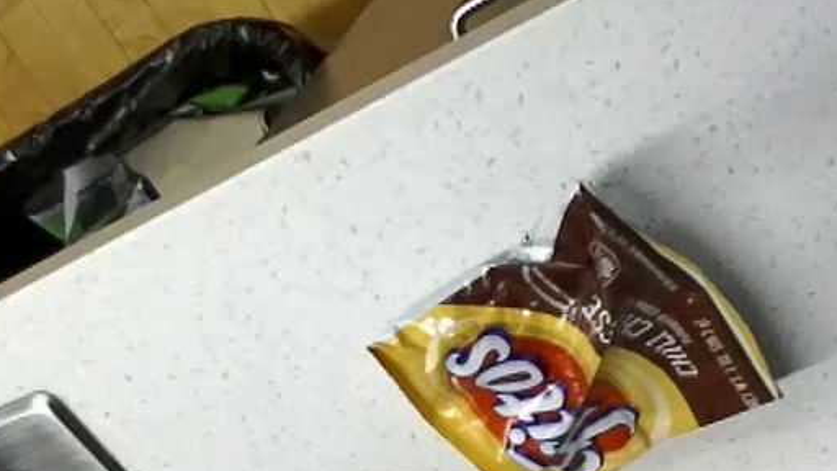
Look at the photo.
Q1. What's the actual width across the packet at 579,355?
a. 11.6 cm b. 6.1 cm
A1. a.

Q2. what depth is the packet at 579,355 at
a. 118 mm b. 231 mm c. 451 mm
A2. c.

